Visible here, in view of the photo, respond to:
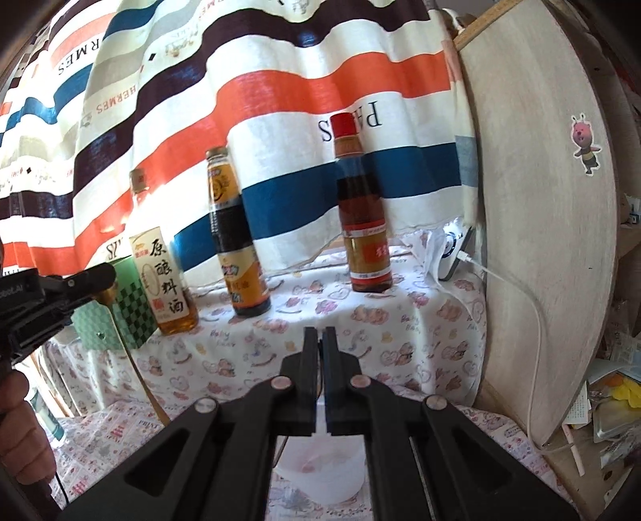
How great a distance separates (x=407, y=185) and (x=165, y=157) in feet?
1.137

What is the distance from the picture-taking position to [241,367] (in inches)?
12.49

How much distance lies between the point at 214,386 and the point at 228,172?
316mm

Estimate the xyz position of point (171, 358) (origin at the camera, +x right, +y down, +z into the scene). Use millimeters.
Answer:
(-227, 136, 311)

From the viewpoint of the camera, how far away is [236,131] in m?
0.237

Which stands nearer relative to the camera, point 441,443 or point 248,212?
point 441,443

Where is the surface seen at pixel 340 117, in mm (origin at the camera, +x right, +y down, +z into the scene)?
(30, -206, 283)

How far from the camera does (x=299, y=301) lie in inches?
14.04

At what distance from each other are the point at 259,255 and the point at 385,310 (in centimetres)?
17.4

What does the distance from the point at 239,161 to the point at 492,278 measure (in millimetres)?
355

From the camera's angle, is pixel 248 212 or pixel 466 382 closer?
pixel 248 212

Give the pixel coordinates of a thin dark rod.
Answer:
[319, 363]

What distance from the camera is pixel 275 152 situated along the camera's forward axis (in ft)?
0.811

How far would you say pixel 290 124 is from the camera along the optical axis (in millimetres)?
253

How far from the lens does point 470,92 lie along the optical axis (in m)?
0.199

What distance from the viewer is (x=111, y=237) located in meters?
0.354

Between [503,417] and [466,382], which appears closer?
[503,417]

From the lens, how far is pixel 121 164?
12.03 inches
